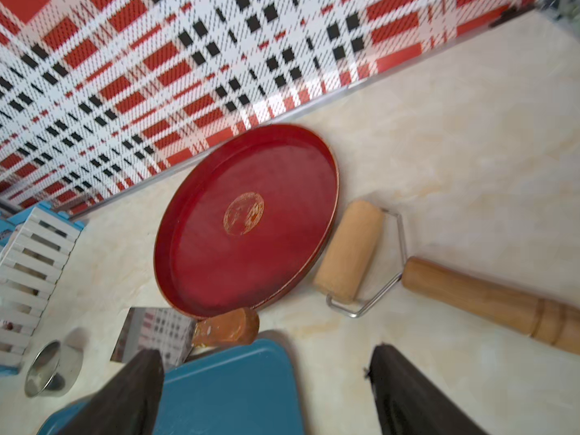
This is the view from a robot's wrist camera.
Operator: Would a small move of the gripper to the camera's left take it farther from the small steel cup @ (58, 380)?
Robot: no
Operator: Suppose the small steel cup @ (58, 380) leans over sideways onto the pale wooden roller @ (562, 326). Which side of the small steel cup @ (58, 380) should be propped, left or right, camera's view?
Robot: right
Operator: A shout from the camera bounces off each object. Which of the pale wooden roller @ (562, 326) or the small steel cup @ (58, 380) sends its echo back quicker?
Robot: the pale wooden roller
Operator: Suppose a depth sensor's output is colored so far things are bright and near things are dark. Which of the small steel cup @ (58, 380) or the pale wooden roller @ (562, 326) shows up darker?
Robot: the pale wooden roller
